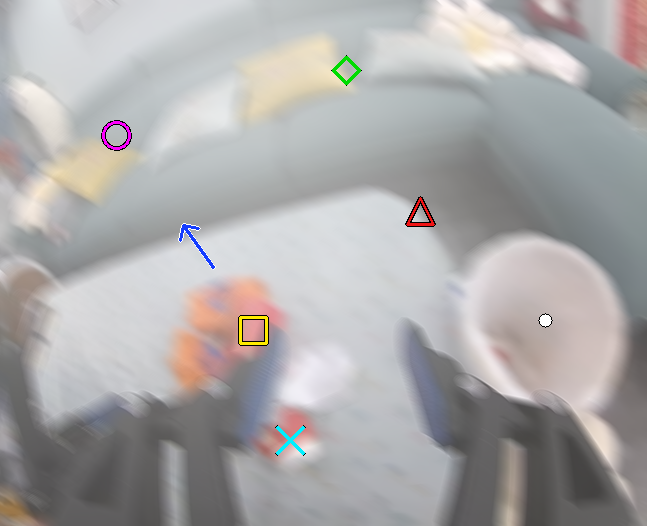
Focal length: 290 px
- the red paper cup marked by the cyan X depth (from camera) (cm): 26.2
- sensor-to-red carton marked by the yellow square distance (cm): 33.9
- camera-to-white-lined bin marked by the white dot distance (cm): 38.5
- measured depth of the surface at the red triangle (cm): 103.3
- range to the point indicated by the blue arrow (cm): 100.2
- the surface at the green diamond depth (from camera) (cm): 104.4
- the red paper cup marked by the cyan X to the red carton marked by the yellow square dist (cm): 14.1
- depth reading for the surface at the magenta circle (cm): 118.5
